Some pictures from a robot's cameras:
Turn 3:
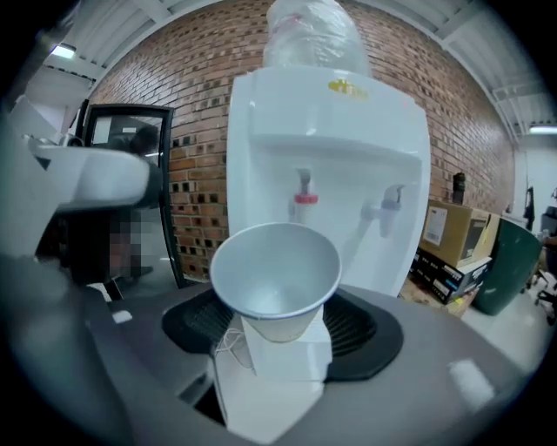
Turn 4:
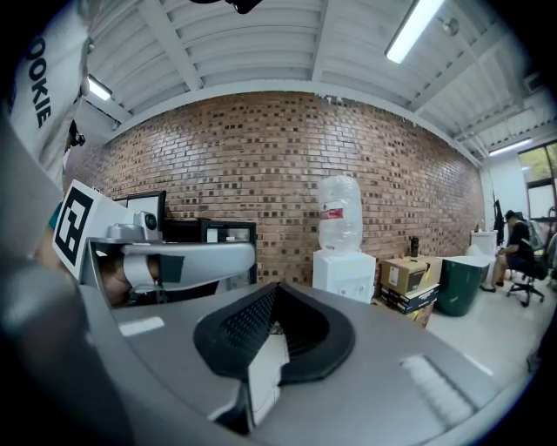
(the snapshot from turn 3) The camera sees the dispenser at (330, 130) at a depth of 12.2cm.
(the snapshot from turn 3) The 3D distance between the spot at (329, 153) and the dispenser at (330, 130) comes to 2.7cm.
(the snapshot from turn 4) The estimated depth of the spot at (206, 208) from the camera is 102.4cm.
